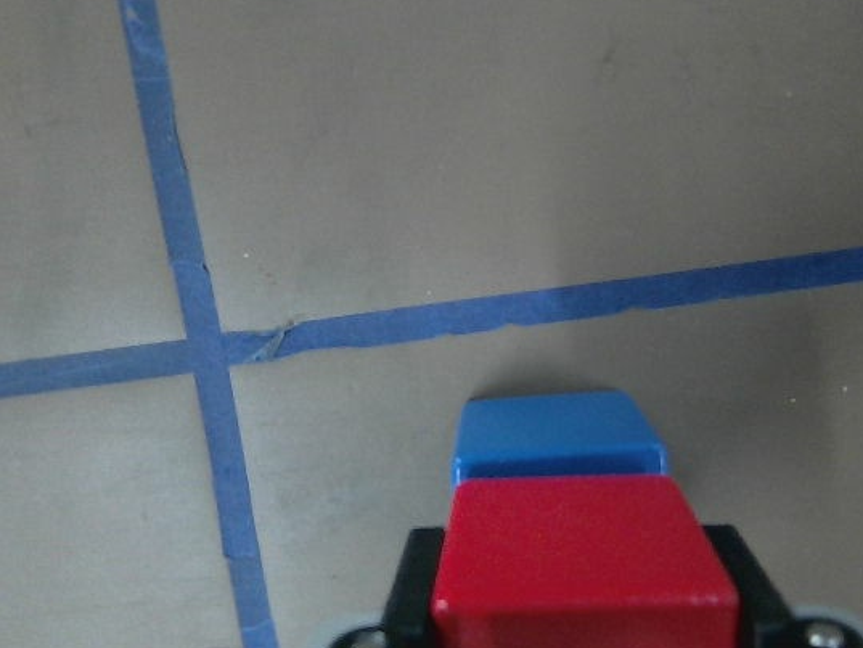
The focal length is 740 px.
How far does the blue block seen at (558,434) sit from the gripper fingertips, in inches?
I'd put it at 1.3 in.
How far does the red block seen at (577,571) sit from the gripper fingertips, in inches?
I'd put it at 1.6 in.
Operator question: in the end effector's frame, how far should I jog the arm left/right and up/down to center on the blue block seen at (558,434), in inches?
The gripper should go 0.1 in left and 0.9 in up.
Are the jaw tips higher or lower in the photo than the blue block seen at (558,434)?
The jaw tips are lower in the photo.
